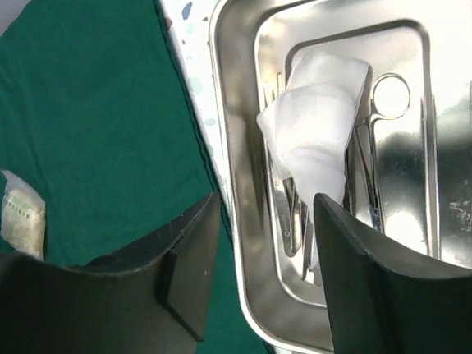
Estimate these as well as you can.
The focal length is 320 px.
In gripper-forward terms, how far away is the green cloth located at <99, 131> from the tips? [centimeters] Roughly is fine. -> Something like 17 centimeters.
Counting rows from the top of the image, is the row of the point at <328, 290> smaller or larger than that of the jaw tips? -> The row number is larger for the point at <328, 290>.
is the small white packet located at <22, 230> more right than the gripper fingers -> no
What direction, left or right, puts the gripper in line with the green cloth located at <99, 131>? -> Easy: left.
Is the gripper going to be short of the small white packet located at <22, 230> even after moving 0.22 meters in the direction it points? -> no
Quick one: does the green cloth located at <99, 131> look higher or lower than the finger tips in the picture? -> In the picture, the green cloth located at <99, 131> appears higher than the finger tips.
